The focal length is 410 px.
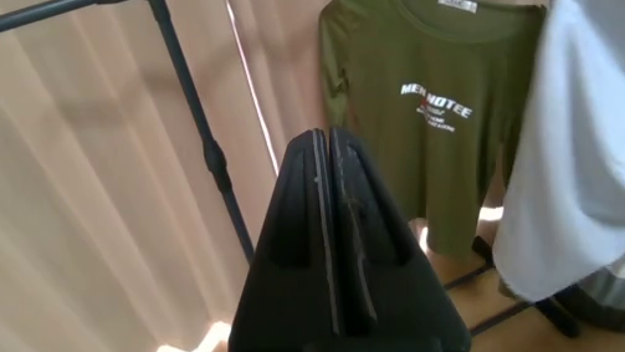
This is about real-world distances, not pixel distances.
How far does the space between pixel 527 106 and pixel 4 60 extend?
2.987ft

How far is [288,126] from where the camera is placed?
3.327 feet

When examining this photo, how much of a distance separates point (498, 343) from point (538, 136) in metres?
0.778

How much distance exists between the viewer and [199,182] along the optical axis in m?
1.009

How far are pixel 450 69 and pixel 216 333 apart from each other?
1.137 m

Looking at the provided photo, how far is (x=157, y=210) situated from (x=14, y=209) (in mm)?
311

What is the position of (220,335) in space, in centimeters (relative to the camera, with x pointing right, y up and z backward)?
(-31.6, -53.8, -138.1)

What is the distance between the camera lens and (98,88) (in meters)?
0.828

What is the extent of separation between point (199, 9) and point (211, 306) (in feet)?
3.074

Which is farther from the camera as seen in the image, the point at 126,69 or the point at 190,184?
the point at 190,184

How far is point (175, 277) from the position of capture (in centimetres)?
117.3

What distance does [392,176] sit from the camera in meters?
0.931

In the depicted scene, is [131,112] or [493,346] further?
[493,346]

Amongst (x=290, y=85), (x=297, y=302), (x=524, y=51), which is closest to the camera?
(x=297, y=302)

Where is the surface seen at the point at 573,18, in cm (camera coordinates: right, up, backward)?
(33.4, 20.3, -53.1)

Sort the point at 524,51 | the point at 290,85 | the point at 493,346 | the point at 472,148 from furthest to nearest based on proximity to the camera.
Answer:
1. the point at 493,346
2. the point at 290,85
3. the point at 472,148
4. the point at 524,51

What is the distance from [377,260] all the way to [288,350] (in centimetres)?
2.7

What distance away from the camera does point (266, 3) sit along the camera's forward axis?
847mm

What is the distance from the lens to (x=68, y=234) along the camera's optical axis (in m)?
0.989

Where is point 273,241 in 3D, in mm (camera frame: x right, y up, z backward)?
(-9, -15, -97)

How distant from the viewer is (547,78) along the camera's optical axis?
0.586 m

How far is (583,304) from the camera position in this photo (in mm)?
1139
